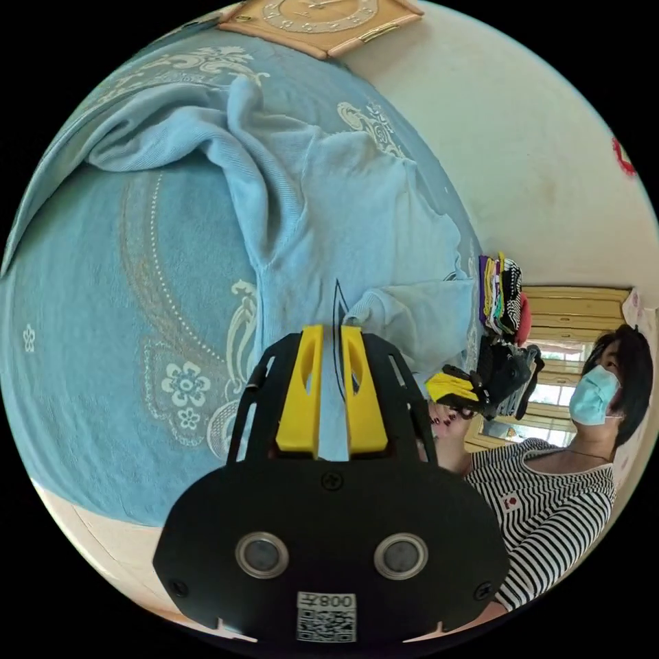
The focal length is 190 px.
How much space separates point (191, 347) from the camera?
127mm

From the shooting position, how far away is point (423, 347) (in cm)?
35.8

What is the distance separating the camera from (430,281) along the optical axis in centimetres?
37.6

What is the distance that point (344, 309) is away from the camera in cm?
22.3

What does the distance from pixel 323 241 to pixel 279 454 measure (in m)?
0.20

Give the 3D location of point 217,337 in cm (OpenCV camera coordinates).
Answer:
(-9.3, 0.2, 14.1)

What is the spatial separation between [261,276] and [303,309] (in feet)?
0.17

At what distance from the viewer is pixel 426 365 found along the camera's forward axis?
0.36 metres

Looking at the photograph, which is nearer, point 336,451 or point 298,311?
point 298,311

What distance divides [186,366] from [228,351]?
3.8 centimetres

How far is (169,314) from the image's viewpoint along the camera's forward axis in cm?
11.4

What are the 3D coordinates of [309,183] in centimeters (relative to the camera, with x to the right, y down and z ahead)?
(-2.6, -17.4, 18.1)

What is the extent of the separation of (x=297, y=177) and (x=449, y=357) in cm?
50.3

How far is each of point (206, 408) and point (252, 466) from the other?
11.9 centimetres

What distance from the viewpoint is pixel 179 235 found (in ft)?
0.37

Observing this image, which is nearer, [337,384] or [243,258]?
[243,258]

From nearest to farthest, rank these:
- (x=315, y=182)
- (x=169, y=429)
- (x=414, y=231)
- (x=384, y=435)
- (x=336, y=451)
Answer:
(x=384, y=435) < (x=169, y=429) < (x=315, y=182) < (x=336, y=451) < (x=414, y=231)

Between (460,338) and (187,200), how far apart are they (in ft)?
2.11

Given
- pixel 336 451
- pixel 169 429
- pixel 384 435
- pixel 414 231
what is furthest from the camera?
pixel 414 231

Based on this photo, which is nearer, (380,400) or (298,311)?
(380,400)

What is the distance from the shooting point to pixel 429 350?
1.228ft

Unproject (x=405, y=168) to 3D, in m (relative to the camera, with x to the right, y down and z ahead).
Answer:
(0.155, -0.350, 0.298)

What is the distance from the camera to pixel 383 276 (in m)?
0.27
